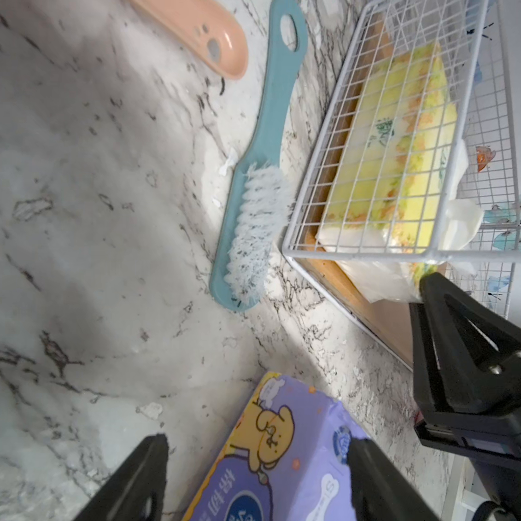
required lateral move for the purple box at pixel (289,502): right
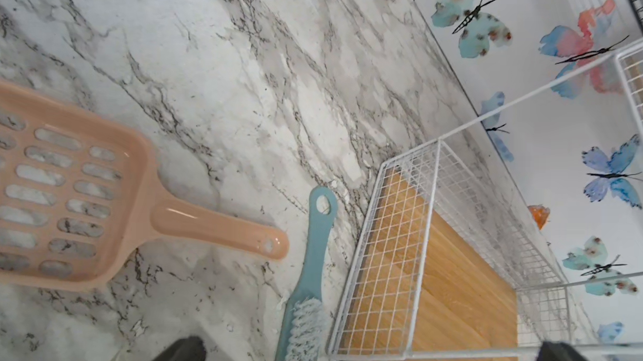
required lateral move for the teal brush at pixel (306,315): left
